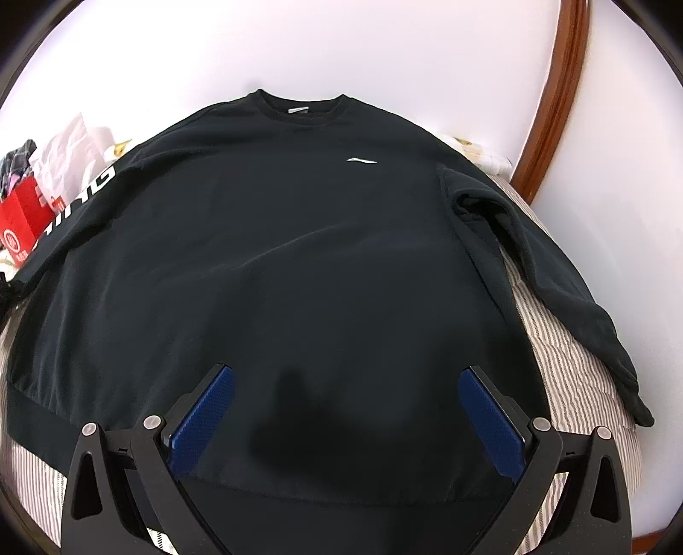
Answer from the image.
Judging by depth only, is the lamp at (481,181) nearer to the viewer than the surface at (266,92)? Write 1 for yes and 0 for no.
Can't see any lamp.
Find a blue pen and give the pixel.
Can't see any blue pen.
